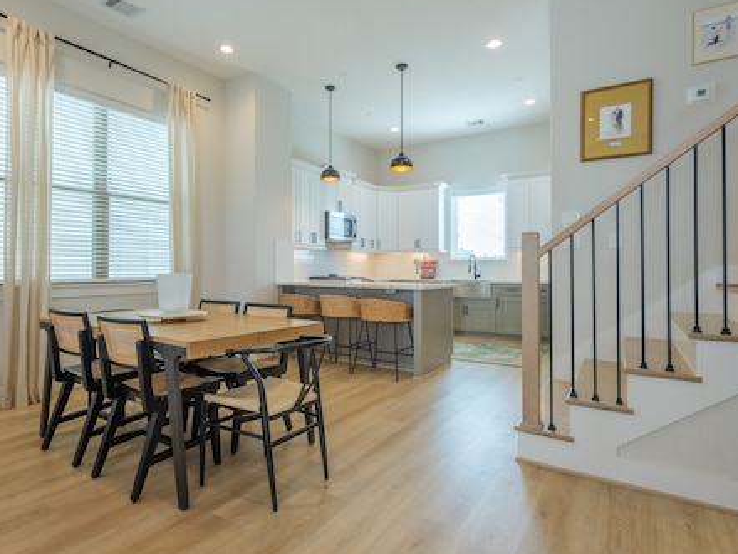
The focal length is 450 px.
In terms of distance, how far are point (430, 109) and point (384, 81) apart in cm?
125

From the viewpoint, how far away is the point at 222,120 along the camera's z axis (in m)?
5.00

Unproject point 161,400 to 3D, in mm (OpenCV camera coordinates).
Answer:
(-1005, 591, 2073)

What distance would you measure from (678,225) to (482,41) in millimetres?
2461

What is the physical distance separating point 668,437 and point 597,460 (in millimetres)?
330

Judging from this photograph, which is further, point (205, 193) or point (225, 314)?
point (205, 193)

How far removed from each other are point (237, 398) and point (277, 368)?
0.68m

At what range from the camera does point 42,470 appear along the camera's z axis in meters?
2.20

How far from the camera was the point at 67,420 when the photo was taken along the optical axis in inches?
107

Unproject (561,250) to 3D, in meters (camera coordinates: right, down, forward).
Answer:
(1.50, -0.22, 3.76)

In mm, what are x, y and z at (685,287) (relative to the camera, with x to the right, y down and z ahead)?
(2086, 62, 3258)

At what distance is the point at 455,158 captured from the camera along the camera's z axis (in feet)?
25.6

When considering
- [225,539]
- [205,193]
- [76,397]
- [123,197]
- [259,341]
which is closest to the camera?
[225,539]

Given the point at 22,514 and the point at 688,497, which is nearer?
the point at 22,514

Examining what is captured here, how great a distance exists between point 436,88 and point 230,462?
15.9 feet

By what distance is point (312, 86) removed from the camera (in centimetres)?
534

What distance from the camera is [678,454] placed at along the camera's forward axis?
2301mm

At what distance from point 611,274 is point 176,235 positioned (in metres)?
3.86

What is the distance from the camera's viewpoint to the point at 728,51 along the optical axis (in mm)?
3125

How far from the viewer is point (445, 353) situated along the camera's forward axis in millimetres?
5005

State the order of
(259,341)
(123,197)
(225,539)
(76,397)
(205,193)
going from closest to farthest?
(225,539)
(259,341)
(76,397)
(123,197)
(205,193)

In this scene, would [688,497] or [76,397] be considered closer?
[688,497]

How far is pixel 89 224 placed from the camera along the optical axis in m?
3.80
